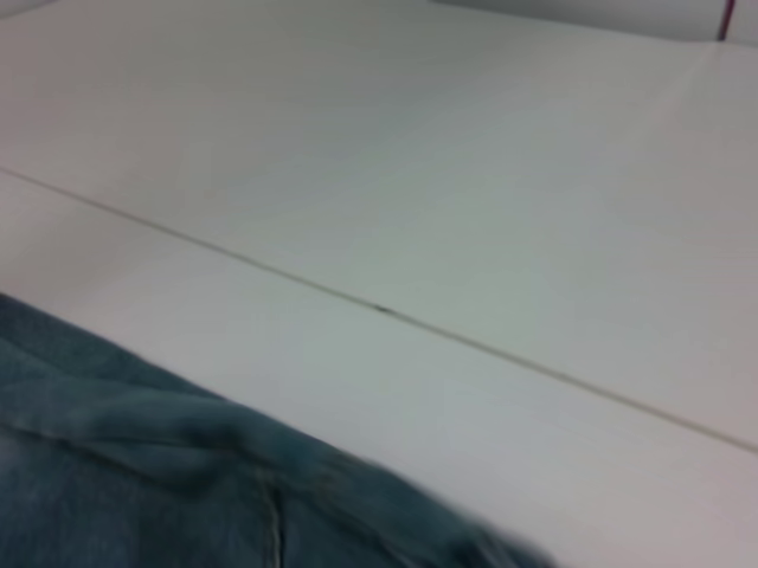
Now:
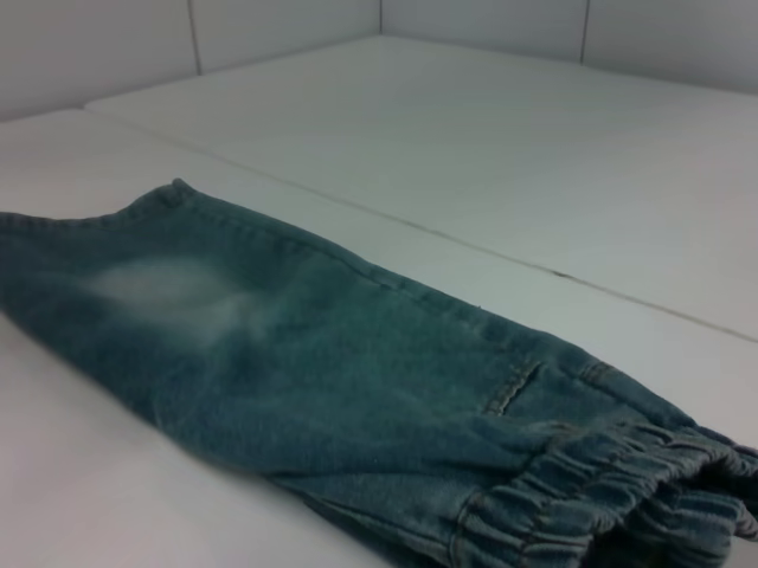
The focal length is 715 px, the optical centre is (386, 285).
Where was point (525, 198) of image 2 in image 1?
[344, 196]
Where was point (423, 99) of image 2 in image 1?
[232, 51]
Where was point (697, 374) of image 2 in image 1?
[528, 457]
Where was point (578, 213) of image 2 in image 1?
[403, 216]
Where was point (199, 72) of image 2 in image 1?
out of view
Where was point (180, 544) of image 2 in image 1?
out of view
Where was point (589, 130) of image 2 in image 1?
[418, 89]
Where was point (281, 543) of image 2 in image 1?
out of view
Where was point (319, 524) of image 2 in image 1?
out of view
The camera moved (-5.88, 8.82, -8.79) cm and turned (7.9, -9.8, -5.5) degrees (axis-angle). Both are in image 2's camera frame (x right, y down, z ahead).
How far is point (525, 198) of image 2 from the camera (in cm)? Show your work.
Same point in image 1: (344, 196)
Lens distortion: small
With the camera's turn undone = (344, 196) rotated by (-7.9, 9.8, 5.5) degrees = (471, 297)
Parallax in y = 297 - 198 = 99 px
Pixels from centre = 297 - 285 = 12 px
Depth = (focal length * move down - pixels from centre * move ahead) / parallax = (715 * 8.82 - 12 * (-8.79)) / 99 = (6306.3 - (-105.48)) / 99 = 6411.78 / 99 = 64.8 cm
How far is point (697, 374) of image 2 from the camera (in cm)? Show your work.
Same point in image 1: (528, 457)
Lens distortion: small
With the camera's turn undone = (528, 457) rotated by (-7.9, 9.8, 5.5) degrees = (647, 598)
Parallax in y = 598 - 374 = 224 px
Pixels from centre = 598 - 285 = 313 px
Depth = (focal length * move down - pixels from centre * move ahead) / parallax = (715 * 8.82 - 313 * (-8.79)) / 224 = (6306.3 - (-2751.27)) / 224 = 9057.57 / 224 = 40.4 cm
